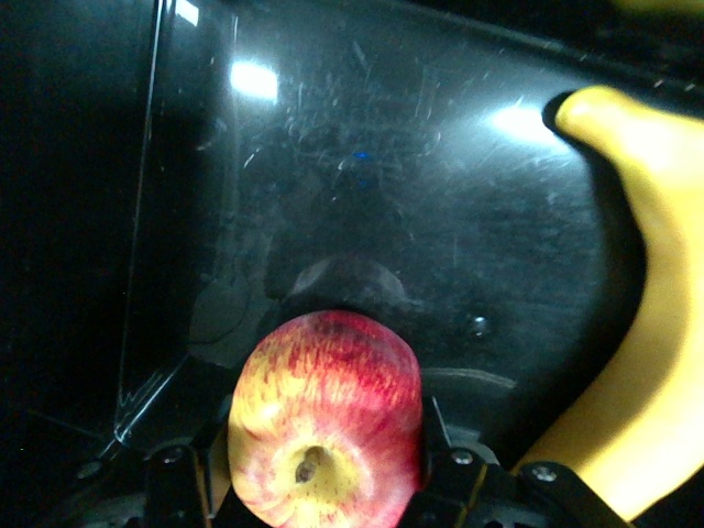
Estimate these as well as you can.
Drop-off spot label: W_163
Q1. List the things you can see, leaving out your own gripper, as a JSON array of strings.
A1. ["apple", "banana", "black bin"]

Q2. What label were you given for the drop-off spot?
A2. The drop-off spot is labelled W_163.

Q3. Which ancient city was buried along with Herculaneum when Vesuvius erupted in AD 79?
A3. Pompeii

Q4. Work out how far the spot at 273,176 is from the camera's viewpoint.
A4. 166 mm.

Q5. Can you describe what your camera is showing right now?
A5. A red and yellow apple sits between my gripper's fingers in a shiny, scratched black bin, with a yellow banana to the right.

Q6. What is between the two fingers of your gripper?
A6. A red and yellow apple

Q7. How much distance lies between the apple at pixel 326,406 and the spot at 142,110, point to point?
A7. 130 mm.

